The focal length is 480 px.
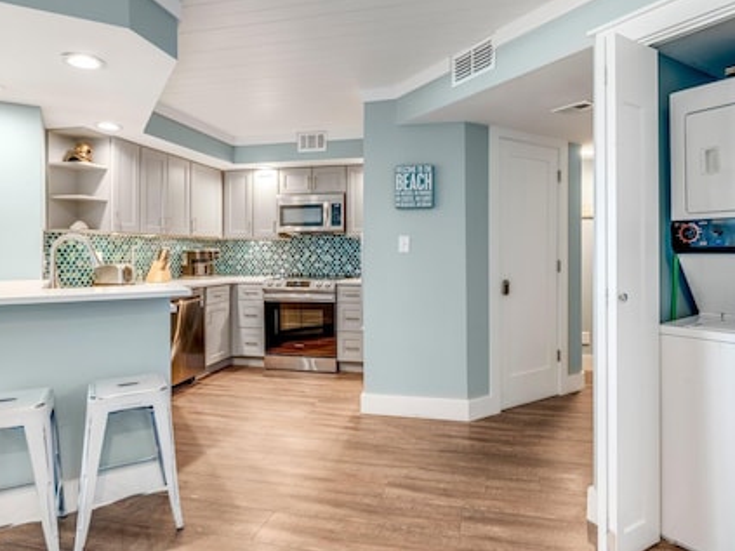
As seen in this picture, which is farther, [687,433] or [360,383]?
[360,383]

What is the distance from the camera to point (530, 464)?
8.84 feet

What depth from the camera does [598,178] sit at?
1.81 m

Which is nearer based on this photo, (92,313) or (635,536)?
(635,536)

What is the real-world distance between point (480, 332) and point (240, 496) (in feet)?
6.23

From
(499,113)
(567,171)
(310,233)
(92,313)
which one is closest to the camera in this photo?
(92,313)

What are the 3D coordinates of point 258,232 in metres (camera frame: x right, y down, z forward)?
(-1.20, -0.49, 5.25)

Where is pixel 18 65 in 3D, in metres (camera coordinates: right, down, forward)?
(-1.68, -1.01, 2.28)

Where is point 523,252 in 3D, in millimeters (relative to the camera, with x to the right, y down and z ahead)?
(1209, -180, 3675)

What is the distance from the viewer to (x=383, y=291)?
11.6 ft

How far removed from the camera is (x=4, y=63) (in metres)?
2.26

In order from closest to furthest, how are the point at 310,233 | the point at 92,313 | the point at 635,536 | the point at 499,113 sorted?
the point at 635,536 < the point at 92,313 < the point at 499,113 < the point at 310,233

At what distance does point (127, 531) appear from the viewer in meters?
2.09

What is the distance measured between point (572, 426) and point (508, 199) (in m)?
1.65

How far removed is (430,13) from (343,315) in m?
2.98

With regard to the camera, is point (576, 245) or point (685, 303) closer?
point (685, 303)

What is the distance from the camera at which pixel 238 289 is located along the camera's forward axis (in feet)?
16.4

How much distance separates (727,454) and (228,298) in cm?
424

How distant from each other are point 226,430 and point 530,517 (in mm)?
1979

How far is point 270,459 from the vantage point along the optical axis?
9.15ft

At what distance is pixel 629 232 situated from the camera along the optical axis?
5.81ft

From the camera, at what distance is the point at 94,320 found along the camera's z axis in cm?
225

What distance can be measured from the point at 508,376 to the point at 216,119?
341 cm
